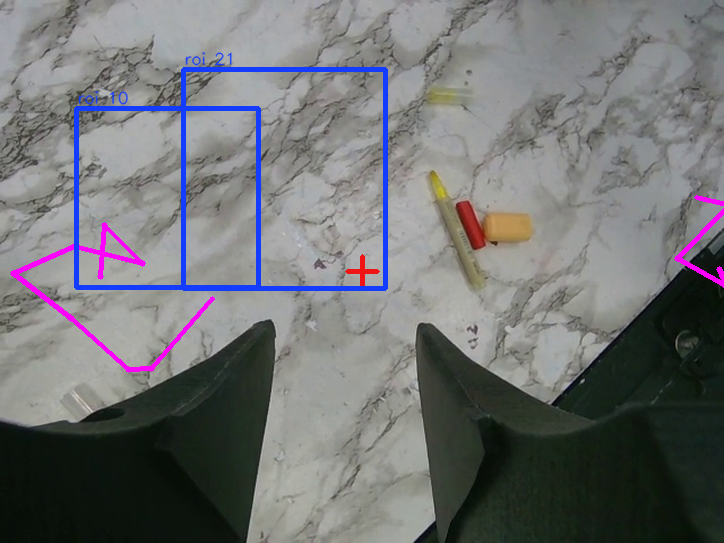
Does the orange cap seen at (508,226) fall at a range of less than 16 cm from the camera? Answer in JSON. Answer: {"answer": false}
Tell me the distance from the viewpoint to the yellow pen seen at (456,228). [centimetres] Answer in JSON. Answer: {"answer_cm": 36.6}
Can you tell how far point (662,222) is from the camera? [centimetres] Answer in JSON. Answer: {"answer_cm": 43.3}
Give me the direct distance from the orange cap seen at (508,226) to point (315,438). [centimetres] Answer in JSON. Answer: {"answer_cm": 22.6}
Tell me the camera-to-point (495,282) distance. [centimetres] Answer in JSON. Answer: {"answer_cm": 37.5}
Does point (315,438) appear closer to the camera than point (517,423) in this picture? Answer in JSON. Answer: {"answer": false}
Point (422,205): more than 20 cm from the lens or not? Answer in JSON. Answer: {"answer": true}
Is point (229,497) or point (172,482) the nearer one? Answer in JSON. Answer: {"answer": "point (172,482)"}
